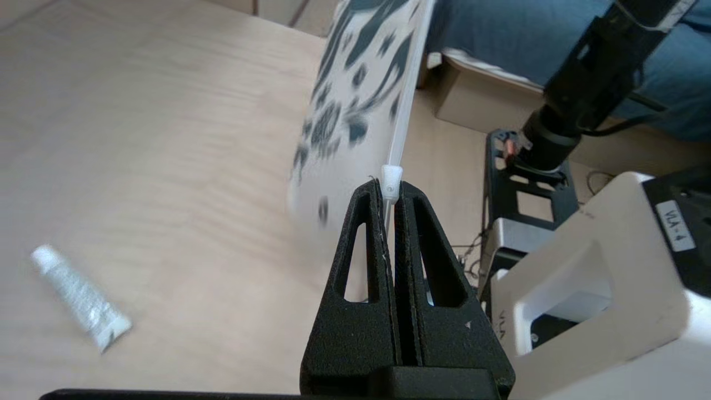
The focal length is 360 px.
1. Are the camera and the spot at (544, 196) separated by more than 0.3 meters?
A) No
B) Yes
B) Yes
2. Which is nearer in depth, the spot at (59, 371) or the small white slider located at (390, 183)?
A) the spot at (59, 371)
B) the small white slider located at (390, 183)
B) the small white slider located at (390, 183)
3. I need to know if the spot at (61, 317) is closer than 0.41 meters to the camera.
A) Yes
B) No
A) Yes
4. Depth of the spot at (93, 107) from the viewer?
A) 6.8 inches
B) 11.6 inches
B) 11.6 inches
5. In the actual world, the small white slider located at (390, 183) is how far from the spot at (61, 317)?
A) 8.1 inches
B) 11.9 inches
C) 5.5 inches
A) 8.1 inches
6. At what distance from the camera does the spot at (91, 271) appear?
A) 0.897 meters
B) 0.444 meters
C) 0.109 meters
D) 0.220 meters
D) 0.220 meters
